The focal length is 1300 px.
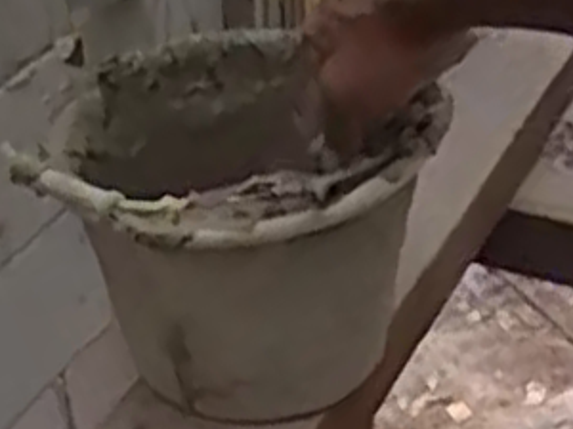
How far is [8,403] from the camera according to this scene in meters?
1.442

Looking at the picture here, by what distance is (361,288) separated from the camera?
90.2 centimetres

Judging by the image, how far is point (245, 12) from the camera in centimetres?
193.5

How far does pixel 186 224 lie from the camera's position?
0.739 meters

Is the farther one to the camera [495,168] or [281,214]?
[495,168]

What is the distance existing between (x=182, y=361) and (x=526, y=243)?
0.503 meters

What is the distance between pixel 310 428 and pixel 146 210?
0.246 m

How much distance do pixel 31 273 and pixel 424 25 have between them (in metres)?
0.771

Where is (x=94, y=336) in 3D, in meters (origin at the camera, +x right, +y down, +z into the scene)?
(-0.237, 0.151, 1.593)

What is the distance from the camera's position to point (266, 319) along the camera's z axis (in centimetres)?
84.9

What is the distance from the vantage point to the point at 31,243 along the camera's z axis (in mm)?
1404

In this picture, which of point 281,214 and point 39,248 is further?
point 39,248

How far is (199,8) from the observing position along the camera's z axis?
186.5 cm

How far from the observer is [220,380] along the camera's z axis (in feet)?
2.912

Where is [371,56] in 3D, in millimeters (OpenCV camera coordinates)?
(51, -95, 781)

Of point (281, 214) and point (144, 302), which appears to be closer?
point (281, 214)

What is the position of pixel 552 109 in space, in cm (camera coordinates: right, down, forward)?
(29.4, -11.6, 144.1)

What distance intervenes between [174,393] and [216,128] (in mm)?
209

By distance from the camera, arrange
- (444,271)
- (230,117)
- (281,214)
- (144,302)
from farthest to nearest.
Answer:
(444,271), (230,117), (144,302), (281,214)

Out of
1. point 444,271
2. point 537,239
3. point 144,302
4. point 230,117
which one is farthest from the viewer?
point 537,239

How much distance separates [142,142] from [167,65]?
0.234ft

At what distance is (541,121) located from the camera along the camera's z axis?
139.7 centimetres

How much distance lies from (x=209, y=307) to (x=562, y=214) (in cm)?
57.1
